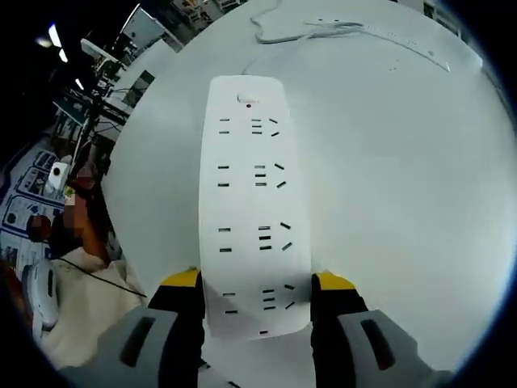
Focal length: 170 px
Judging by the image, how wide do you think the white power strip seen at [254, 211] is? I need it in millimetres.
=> 66mm
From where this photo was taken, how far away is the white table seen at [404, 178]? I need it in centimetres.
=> 10.6cm
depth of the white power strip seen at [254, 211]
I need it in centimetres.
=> 9.7cm
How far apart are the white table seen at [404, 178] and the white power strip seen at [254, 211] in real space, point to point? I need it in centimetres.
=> 13.1cm
